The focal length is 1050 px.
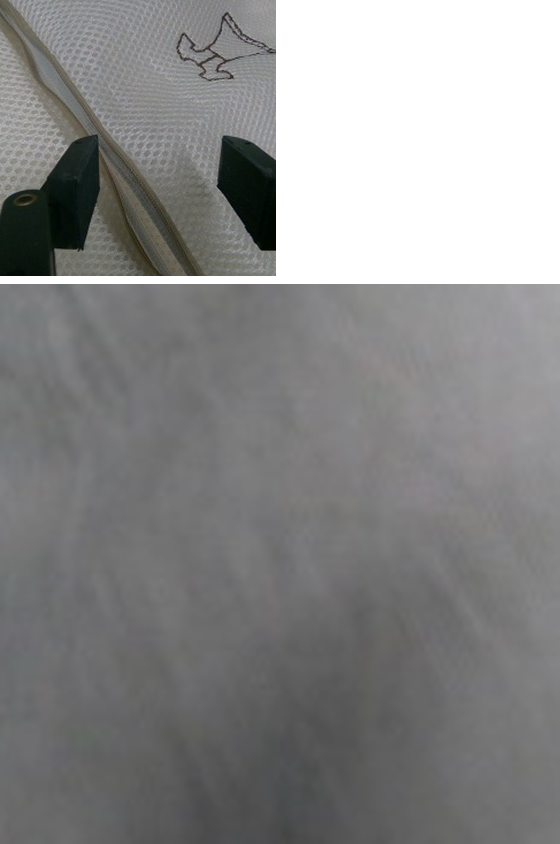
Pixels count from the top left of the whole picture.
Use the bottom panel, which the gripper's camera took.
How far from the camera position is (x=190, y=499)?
6.2 cm

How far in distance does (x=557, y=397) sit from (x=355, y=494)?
0.040ft

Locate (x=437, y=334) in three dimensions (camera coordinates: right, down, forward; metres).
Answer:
(0.008, -0.013, 0.060)

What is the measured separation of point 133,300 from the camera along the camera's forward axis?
6.6cm

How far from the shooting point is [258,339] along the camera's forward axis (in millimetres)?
62

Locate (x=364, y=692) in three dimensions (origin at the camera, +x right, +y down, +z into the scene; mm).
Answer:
(5, 7, 59)

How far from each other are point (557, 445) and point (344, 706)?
0.73 inches

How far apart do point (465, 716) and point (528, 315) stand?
0.073ft

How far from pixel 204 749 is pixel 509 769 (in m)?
0.017

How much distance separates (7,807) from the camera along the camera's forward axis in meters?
0.065

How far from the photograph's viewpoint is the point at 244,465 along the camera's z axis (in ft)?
0.200

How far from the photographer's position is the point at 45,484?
0.226ft

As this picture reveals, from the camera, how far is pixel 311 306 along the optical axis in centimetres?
6.1

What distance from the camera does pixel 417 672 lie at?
5.9cm
